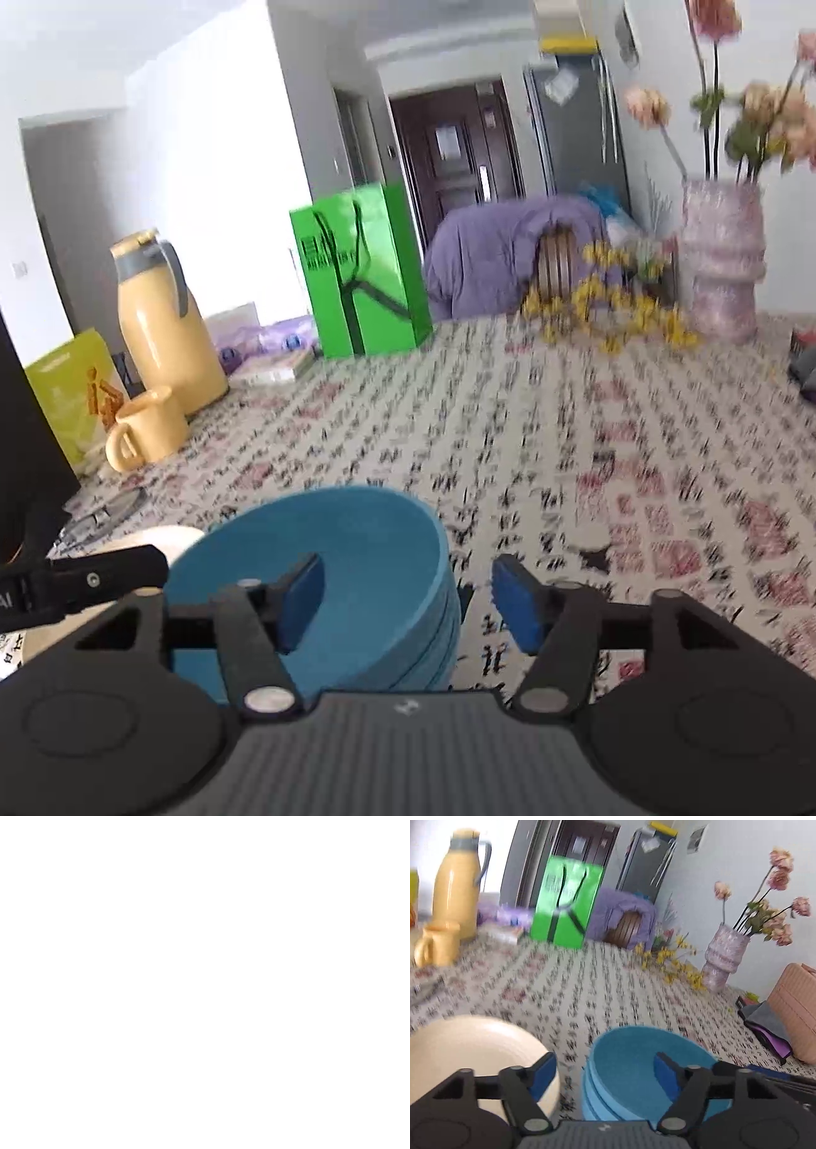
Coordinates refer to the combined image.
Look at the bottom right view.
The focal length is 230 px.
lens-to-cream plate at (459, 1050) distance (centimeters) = 26.5
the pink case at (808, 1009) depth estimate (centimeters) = 55.6
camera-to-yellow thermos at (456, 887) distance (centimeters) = 48.1
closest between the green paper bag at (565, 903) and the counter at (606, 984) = counter
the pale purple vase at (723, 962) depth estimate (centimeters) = 77.7
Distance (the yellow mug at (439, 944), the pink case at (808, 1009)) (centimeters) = 103.0
